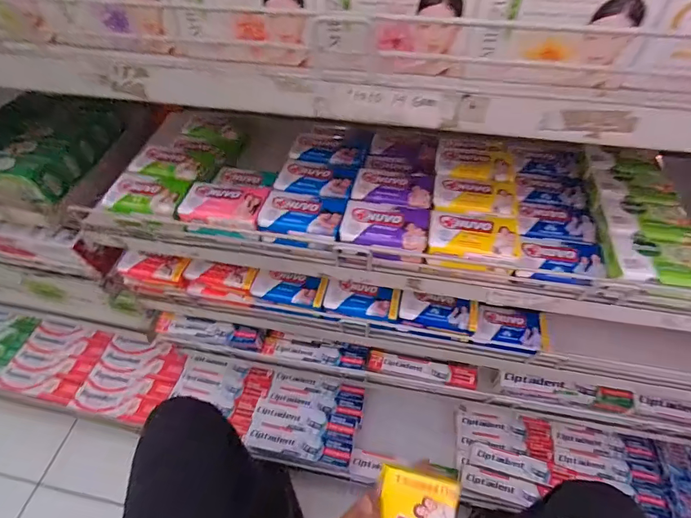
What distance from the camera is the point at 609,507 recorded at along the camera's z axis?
449 mm

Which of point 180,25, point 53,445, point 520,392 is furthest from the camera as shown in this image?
point 53,445

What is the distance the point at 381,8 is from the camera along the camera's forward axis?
230 millimetres

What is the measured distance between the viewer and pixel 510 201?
15.67 inches

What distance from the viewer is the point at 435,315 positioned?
48.7cm

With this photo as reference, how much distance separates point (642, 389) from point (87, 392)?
103.1 centimetres

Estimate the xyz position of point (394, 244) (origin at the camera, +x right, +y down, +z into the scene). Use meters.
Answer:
(0.046, -0.014, 0.377)

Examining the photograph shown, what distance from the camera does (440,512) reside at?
28.9cm

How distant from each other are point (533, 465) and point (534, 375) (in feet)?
0.83

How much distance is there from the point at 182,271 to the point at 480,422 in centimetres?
67.1

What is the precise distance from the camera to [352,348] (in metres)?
0.63

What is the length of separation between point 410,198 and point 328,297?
16.9 cm

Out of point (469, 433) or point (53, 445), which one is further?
point (53, 445)

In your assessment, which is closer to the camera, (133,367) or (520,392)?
(520,392)

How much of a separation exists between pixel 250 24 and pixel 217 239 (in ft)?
0.75

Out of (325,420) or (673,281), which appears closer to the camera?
(673,281)

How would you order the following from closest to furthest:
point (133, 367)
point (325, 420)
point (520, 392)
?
point (520, 392), point (325, 420), point (133, 367)

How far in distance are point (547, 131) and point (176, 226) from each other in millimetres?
351

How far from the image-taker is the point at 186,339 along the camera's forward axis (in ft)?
2.06

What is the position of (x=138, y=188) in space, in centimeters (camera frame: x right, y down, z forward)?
(-21.6, -7.4, 41.7)

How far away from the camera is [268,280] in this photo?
0.51 meters

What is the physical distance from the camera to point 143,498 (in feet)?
1.46

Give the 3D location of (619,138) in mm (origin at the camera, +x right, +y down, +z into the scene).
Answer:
(171, -75, 248)
